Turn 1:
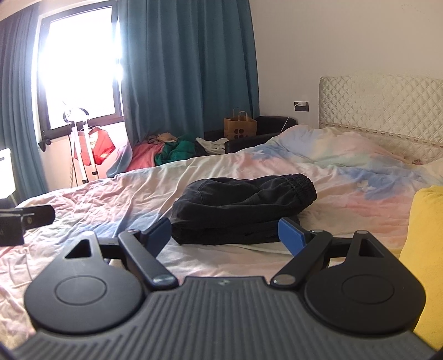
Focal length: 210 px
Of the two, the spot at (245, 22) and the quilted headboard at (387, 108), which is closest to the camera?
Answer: Should be the quilted headboard at (387, 108).
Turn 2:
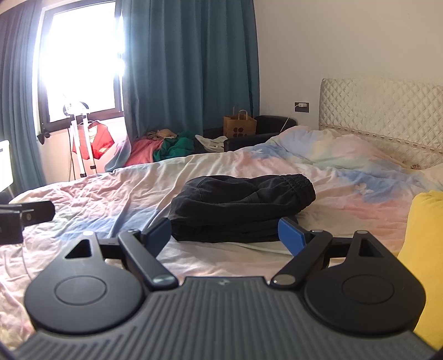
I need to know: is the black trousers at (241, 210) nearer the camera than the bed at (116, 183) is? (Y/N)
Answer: Y.
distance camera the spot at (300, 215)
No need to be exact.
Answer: I'd estimate 0.49 m.
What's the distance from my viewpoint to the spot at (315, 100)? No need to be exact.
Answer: I'd estimate 1.40 m.
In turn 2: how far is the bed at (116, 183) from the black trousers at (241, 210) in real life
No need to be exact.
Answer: The distance is about 0.55 m.
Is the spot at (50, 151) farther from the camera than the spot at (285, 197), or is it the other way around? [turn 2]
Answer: the spot at (50, 151)
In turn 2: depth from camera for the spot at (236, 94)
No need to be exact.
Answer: Depth: 2.00 m.
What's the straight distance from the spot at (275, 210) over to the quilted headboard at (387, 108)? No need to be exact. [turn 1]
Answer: Just about 0.91 m.
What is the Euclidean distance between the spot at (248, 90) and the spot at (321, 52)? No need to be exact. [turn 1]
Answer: Around 0.98 m.
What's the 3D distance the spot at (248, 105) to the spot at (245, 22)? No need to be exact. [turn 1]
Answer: 0.96 m
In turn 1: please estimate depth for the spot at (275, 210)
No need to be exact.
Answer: 0.39 m from the camera.
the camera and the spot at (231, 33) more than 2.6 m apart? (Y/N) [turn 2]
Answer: N.
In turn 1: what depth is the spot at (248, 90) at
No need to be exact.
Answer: The depth is 2.06 m.
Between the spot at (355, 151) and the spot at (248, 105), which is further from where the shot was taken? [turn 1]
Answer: It's the spot at (248, 105).
